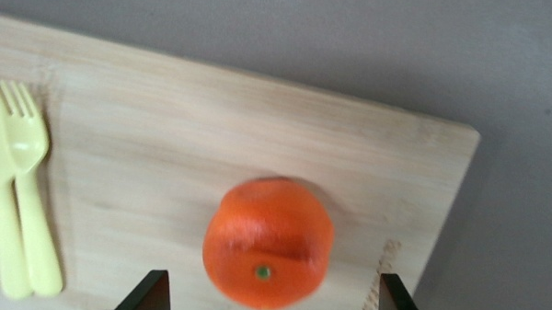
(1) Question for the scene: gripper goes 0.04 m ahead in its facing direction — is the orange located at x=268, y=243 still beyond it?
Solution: No
